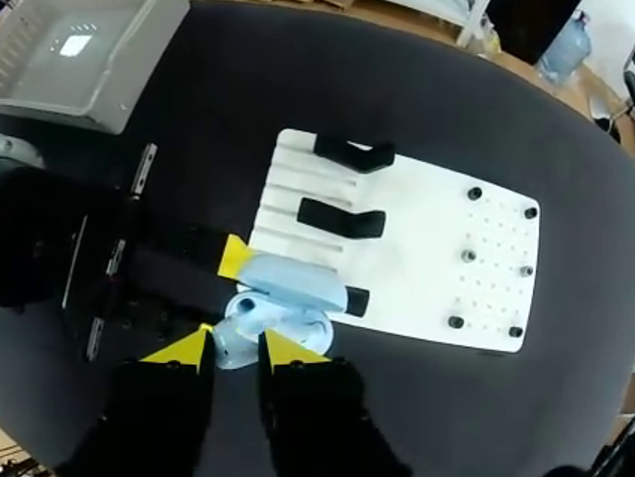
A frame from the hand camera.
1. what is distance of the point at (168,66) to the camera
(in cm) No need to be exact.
30 centimeters.
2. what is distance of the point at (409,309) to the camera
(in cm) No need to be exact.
27 centimeters.
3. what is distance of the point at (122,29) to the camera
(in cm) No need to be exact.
31 centimeters.
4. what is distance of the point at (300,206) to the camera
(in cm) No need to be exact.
25 centimeters.
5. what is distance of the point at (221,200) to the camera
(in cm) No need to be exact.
28 centimeters.
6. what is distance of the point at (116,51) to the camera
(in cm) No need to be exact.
21 centimeters.
